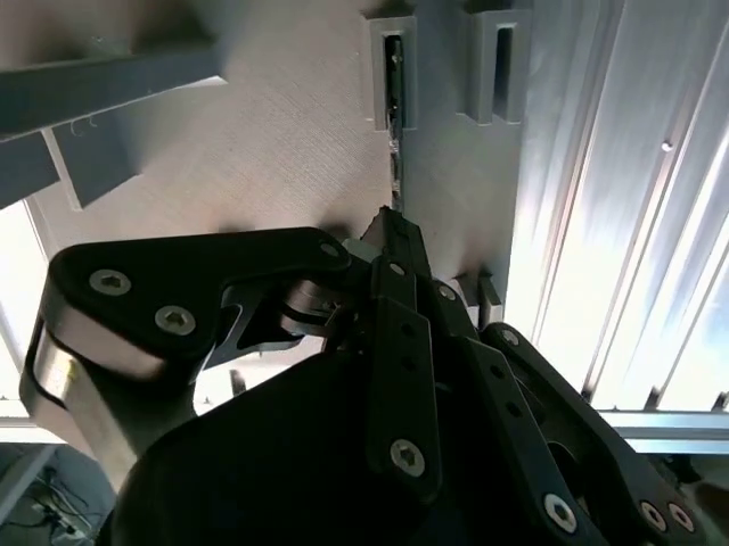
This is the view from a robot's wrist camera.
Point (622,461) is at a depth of 3.5 inches.
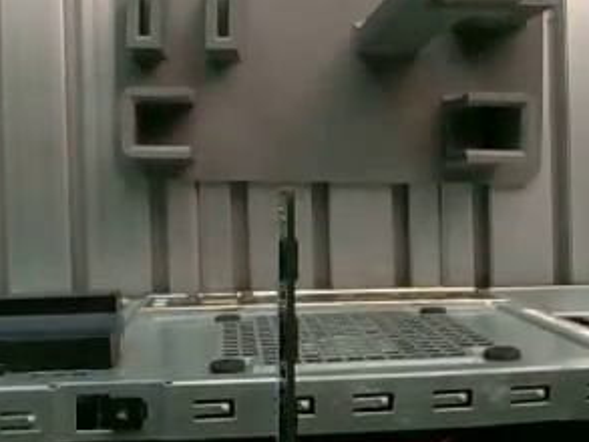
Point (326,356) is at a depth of 9.7 inches.
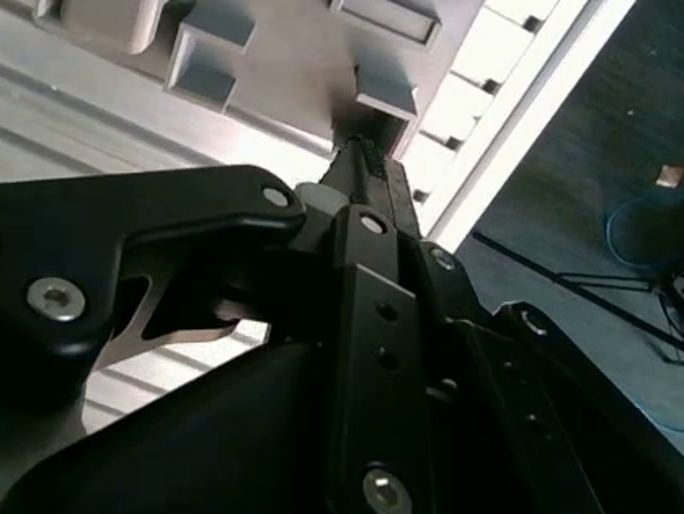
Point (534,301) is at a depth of 59.2 inches.
